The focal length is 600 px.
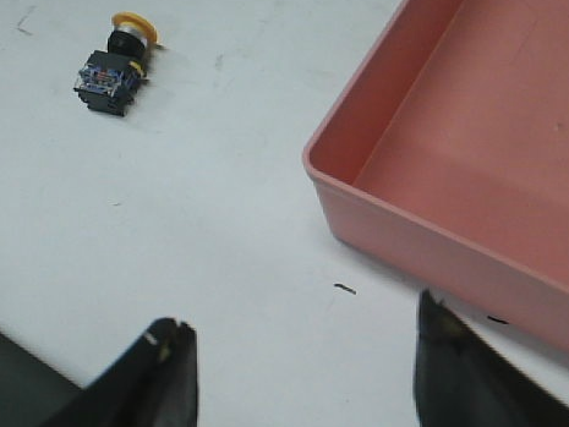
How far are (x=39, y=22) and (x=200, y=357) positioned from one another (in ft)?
1.099

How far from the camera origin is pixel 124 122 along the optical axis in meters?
0.473

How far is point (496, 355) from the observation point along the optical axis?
0.305 feet

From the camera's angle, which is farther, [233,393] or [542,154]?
[542,154]

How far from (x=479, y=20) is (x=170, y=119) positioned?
0.845 feet

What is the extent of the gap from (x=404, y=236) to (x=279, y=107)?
17.9 centimetres

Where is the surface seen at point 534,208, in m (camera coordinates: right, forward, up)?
(0.167, 0.405, 0.003)

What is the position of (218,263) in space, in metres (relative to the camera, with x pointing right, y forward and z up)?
(-0.045, 0.415, -0.034)

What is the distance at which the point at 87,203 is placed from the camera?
1.460 feet

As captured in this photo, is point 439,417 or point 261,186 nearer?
point 439,417

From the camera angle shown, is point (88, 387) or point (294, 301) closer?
point (88, 387)

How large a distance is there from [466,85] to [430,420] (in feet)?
1.270

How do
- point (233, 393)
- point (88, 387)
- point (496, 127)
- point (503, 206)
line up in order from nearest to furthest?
1. point (88, 387)
2. point (233, 393)
3. point (503, 206)
4. point (496, 127)

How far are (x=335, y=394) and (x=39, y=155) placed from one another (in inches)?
11.23

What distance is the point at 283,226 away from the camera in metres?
0.422

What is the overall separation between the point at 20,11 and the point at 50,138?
146mm

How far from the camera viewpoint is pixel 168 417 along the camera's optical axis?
97 millimetres

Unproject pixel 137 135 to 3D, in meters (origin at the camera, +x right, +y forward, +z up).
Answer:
(-0.114, 0.468, 0.061)

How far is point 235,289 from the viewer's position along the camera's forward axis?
405 mm

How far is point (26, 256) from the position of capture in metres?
0.430

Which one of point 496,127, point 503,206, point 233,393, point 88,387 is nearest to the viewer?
point 88,387

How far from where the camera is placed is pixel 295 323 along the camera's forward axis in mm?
391

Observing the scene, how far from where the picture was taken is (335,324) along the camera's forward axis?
38.9 cm
